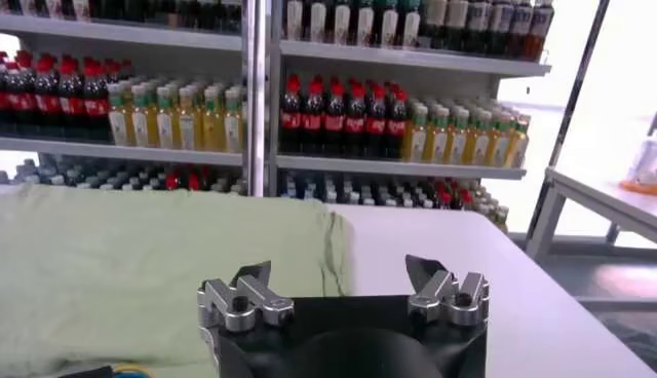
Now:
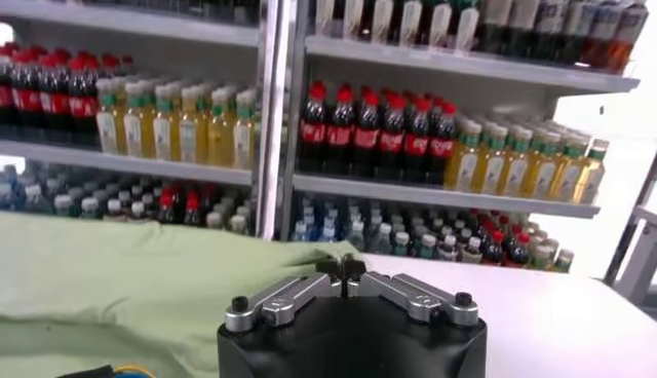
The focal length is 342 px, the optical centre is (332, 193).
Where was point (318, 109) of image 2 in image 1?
[294, 100]
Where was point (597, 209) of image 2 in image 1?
[525, 171]
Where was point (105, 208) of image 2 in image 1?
hidden
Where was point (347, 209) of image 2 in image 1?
[323, 182]
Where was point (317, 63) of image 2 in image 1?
[291, 62]
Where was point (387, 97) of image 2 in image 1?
[352, 87]
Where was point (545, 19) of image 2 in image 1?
[474, 19]
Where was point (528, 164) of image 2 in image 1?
[467, 138]
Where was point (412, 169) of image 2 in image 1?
[373, 147]
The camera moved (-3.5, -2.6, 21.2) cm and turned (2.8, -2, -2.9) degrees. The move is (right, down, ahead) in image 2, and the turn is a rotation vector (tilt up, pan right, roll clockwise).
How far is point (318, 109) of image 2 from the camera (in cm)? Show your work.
In image 1: (294, 100)
Lens distortion: small
Corrected for the turn = (294, 100) rotated by (-2.8, 2, 2.9) degrees = (311, 117)
Disparity in y = 117 - 109 = 8 px, too small to triangulate
Estimated depth ~ 89.7 cm
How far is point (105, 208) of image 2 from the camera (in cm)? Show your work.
In image 1: hidden, so can't triangulate
Estimated depth ~ 101.4 cm
